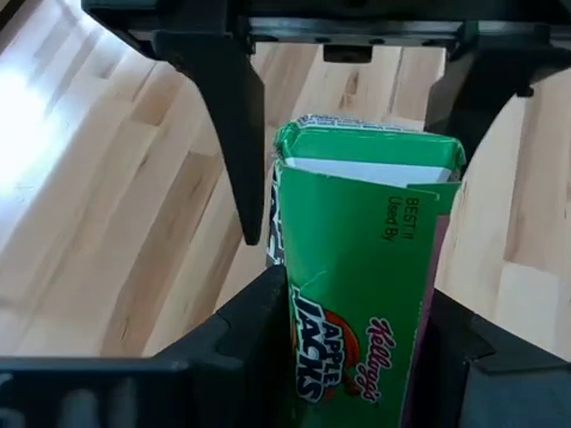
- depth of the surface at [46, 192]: 40.3 cm
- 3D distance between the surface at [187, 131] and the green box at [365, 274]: 38.0 cm
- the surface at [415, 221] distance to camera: 6.2 cm
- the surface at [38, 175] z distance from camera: 41.2 cm
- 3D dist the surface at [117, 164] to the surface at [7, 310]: 16.7 cm
